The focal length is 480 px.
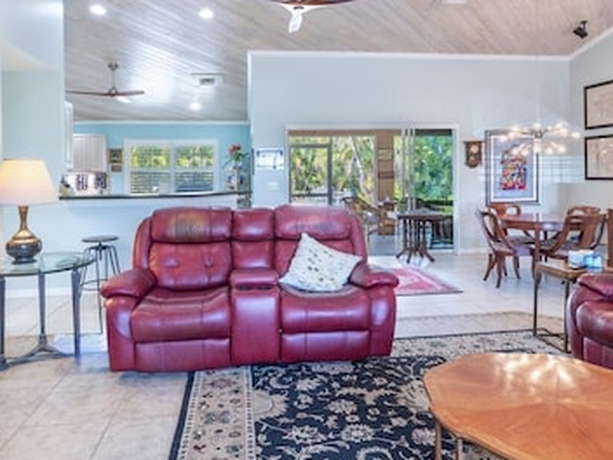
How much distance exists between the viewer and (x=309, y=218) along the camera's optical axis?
12.6ft

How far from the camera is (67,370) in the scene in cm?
326

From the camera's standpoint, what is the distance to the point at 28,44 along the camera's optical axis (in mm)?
4125

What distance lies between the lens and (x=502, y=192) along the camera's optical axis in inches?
305

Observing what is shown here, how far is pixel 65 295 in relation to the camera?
5.11 metres

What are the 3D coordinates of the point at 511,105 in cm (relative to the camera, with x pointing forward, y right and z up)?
(767, 326, 201)

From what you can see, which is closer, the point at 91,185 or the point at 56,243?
the point at 56,243

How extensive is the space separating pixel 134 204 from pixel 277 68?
3.18m

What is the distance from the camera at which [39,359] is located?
3.42 metres

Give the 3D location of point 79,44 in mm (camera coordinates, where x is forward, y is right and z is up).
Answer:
(7048, -3446, 2822)

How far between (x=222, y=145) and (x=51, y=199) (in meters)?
8.23

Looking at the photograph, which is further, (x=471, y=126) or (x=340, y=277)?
(x=471, y=126)

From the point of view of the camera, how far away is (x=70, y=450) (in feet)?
7.67

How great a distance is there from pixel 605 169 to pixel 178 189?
863cm

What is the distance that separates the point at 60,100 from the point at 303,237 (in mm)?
3106

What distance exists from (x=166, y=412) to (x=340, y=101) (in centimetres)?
562

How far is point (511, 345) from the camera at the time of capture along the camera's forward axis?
3.62 m

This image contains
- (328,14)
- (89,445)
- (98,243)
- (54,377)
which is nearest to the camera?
(89,445)

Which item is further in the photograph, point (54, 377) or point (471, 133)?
point (471, 133)

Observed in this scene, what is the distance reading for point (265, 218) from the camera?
12.6 feet

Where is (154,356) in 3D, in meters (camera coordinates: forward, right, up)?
(3.06, -0.95, -0.78)

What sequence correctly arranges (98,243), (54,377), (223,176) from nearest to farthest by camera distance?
(54,377), (98,243), (223,176)

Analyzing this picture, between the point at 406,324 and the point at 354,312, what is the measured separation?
3.81 feet
